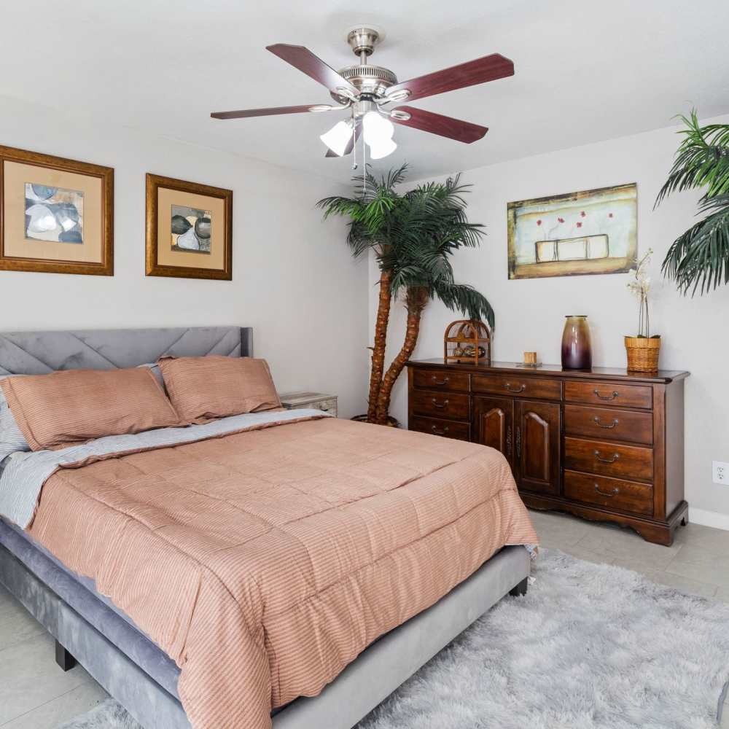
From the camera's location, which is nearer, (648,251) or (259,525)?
(259,525)

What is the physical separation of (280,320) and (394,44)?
232 centimetres

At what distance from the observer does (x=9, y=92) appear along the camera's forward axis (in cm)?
278

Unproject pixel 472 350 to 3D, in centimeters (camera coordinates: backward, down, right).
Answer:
(-411, -11, 83)

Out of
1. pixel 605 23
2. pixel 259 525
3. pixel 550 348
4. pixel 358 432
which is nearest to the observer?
pixel 259 525

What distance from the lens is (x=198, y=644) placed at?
1237 mm

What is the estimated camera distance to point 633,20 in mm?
2137

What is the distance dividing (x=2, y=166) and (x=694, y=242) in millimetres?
3655

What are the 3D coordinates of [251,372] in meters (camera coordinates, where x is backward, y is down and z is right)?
(-3.33, 0.05, -0.71)

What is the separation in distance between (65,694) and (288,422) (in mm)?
1535

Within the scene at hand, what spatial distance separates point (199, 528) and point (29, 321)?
2.10 meters

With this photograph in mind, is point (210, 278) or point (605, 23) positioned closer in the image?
point (605, 23)

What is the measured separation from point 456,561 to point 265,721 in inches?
35.5

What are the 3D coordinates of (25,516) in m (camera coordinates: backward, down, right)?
(-2.01, 0.58, -1.29)

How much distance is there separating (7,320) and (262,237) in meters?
1.82

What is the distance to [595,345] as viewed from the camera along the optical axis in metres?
3.71

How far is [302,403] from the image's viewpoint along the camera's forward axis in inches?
152

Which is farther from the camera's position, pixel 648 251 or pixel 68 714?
pixel 648 251

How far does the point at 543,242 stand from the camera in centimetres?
392

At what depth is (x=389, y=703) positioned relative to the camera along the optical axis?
5.72 feet

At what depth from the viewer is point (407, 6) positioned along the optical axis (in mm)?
2031

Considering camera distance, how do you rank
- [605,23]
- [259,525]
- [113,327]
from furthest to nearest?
[113,327] > [605,23] > [259,525]

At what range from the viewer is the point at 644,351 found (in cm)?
319
